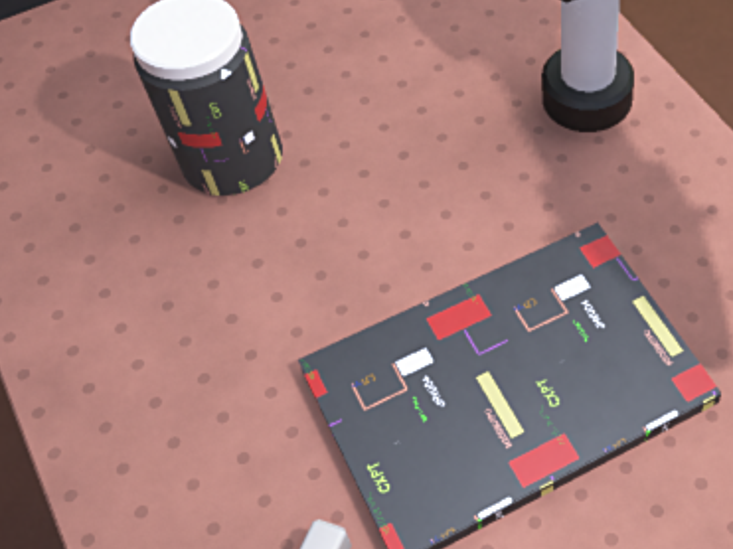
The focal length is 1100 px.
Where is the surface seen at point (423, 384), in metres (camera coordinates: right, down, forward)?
(0.039, 0.074, 0.752)

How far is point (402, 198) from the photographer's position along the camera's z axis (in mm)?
863

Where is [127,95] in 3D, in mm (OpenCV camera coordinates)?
(-197, -151, 964)

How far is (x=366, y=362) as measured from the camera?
76.9 centimetres

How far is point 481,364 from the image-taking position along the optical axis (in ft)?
2.473

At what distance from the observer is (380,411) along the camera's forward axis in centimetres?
74.6

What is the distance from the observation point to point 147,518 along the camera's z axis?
2.445 feet

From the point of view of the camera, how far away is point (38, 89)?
0.982m

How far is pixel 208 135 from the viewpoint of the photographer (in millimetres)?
823

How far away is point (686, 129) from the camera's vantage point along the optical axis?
86.2 cm

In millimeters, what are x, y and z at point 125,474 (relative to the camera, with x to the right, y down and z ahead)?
(-155, 132, 765)

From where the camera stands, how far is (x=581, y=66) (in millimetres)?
831
